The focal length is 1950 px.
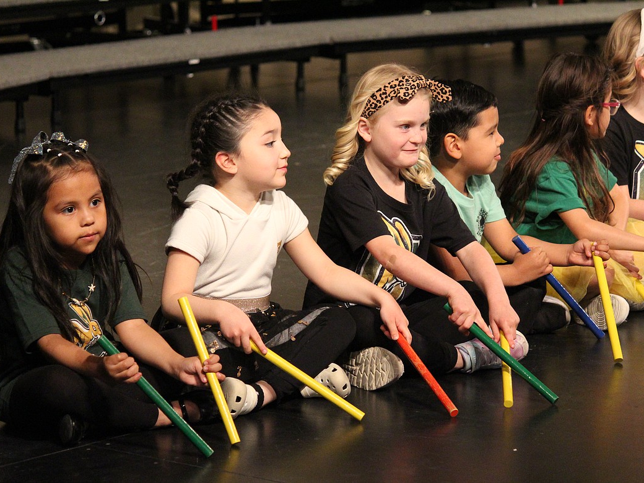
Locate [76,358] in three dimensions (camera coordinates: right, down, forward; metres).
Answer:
(-0.45, 0.21, 3.56)

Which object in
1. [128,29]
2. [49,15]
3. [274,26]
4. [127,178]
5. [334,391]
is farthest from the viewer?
[128,29]

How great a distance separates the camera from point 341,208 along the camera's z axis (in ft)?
14.6

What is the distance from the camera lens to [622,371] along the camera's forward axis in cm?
443

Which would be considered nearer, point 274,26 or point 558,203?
point 558,203

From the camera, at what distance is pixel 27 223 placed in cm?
370

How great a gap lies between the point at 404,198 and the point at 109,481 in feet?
4.72

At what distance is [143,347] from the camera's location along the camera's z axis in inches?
151

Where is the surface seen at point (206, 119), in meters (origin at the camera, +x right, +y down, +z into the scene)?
(-0.25, -0.27, 4.26)

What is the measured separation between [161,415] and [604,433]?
0.86 meters

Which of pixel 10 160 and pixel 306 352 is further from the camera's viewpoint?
pixel 10 160

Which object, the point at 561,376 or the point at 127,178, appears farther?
the point at 127,178

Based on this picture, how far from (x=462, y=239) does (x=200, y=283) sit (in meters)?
0.75

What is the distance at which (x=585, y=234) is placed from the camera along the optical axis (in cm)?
504

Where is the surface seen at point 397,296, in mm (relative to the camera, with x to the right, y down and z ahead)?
(178, 129, 4605)

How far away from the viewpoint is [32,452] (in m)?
3.59

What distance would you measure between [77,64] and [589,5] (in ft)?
16.7

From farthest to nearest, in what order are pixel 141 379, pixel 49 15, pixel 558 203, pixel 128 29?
pixel 128 29 > pixel 49 15 > pixel 558 203 > pixel 141 379

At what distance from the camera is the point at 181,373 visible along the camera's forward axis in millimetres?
3690

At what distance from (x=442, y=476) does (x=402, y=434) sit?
384 mm

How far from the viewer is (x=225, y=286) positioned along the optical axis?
13.7 feet

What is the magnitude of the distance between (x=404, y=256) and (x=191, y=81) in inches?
358

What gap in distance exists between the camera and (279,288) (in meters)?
5.59
